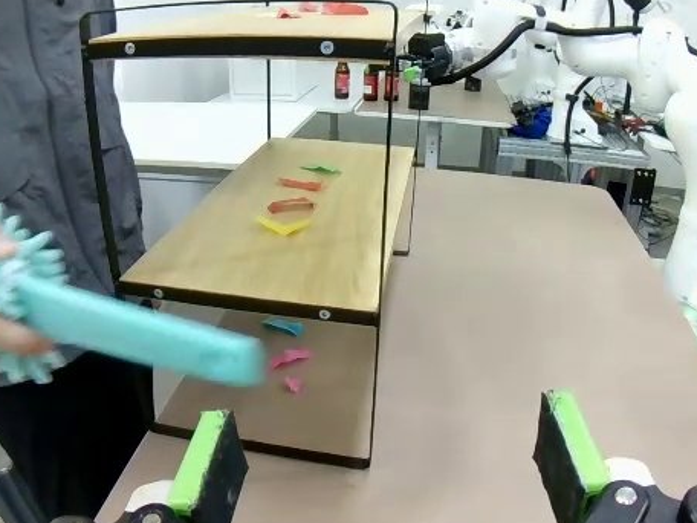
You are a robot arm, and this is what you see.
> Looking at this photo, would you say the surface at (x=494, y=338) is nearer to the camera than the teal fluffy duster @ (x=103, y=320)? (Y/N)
N.
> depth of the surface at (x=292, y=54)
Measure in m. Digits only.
0.304
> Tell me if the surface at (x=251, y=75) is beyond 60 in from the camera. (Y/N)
Y.
